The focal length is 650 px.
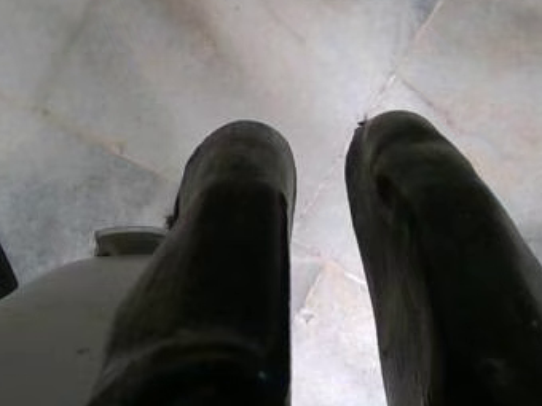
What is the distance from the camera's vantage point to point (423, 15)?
611 mm

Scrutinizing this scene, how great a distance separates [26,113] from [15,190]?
7.5cm

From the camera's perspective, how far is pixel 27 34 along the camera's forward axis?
23.92 inches

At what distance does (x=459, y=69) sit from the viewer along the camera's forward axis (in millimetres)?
619

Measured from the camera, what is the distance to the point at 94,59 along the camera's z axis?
61.0 cm

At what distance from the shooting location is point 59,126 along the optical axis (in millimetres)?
617

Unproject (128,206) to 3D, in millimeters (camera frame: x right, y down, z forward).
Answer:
(-140, 3, 626)

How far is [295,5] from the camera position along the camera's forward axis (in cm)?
60.7

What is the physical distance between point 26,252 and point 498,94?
1.622 feet

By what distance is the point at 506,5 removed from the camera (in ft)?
2.011

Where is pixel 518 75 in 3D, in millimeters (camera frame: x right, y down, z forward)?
(247, -128, 623)

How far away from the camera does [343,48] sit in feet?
2.010

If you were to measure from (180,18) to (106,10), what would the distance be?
70 millimetres

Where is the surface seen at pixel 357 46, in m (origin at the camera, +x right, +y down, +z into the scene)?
(0.083, -0.152, 0.613)

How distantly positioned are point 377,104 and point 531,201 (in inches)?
7.58

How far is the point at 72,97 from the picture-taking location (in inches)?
24.17

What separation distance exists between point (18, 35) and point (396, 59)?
1.180 feet

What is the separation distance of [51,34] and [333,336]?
403 mm
